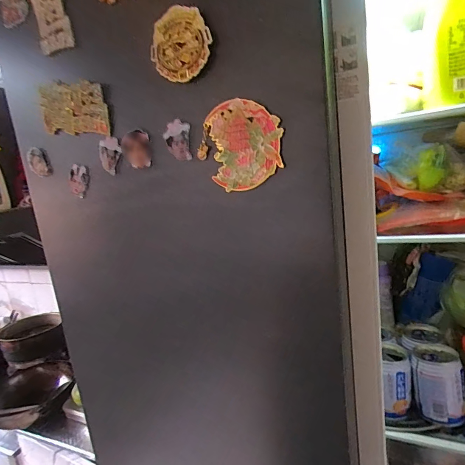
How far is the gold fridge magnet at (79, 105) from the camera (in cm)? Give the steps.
Edges: (40, 108), (108, 108)
Actual size ≈ 7.8 cm
Size in pixels = 108 - 40 = 68 px
Focal length ≈ 330 px
Depth = focal length × actual size / size in pixels = 330 × 7.8 / 68 = 37.9 cm
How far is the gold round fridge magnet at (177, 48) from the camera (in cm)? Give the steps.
Edges: (181, 5), (181, 83)
Actual size ≈ 7.0 cm
Size in pixels = 83 - 5 = 78 px
Depth = focal length × actual size / size in pixels = 330 × 7.0 / 78 = 29.6 cm
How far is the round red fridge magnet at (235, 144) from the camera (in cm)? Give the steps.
Edges: (240, 98), (240, 191)
Actual size ≈ 8.3 cm
Size in pixels = 191 - 98 = 93 px
Depth = focal length × actual size / size in pixels = 330 × 8.3 / 93 = 29.5 cm
